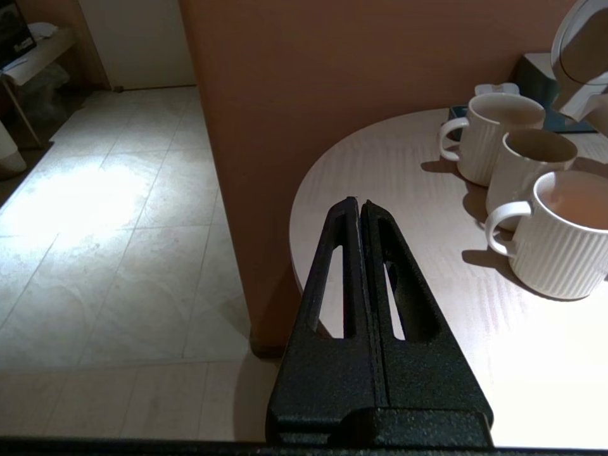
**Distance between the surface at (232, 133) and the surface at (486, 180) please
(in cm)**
42.5 cm

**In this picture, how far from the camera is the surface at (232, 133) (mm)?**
728 mm

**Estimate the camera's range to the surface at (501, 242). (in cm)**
40.5 cm

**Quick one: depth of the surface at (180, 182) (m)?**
1.841 m

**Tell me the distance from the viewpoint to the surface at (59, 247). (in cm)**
157.3 cm

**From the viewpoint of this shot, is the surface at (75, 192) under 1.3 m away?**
No

